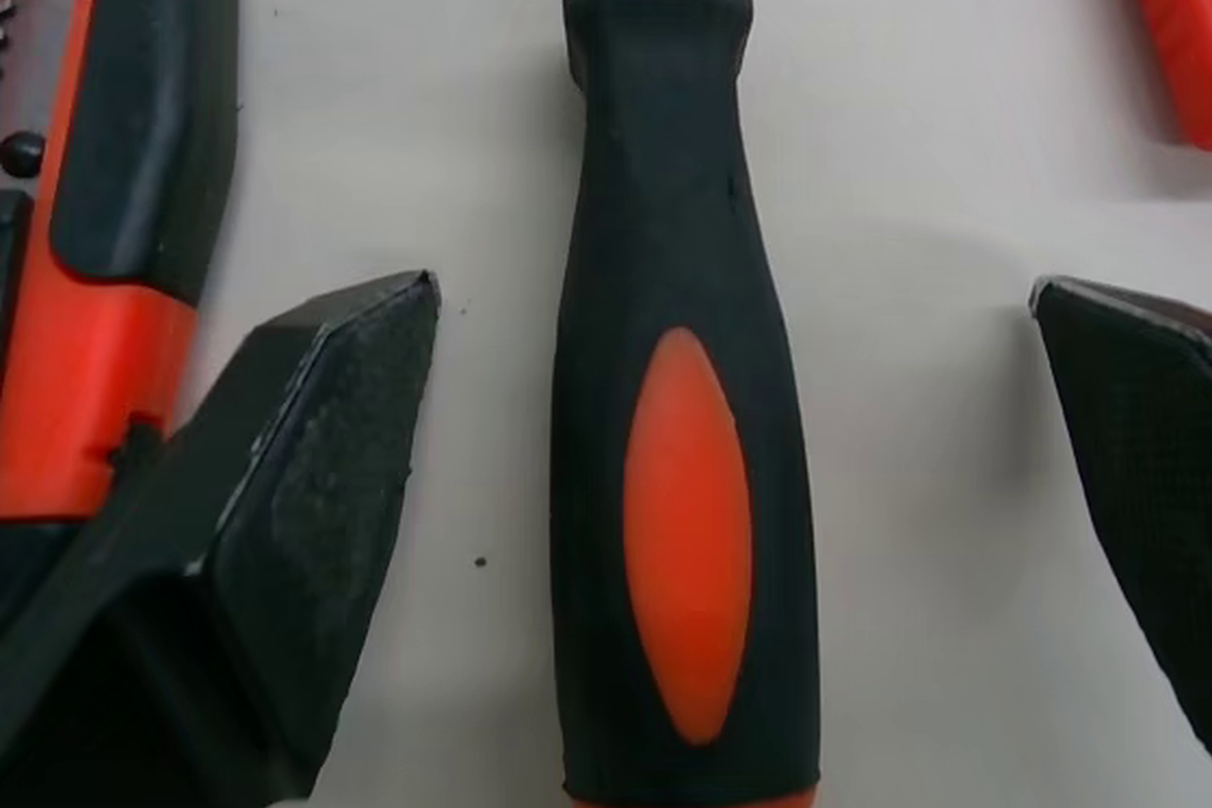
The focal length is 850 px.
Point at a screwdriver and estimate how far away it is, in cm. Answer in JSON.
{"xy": [684, 432], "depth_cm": 8.0}
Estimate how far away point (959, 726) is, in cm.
8.9
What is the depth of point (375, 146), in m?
0.109
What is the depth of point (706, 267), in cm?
8.7
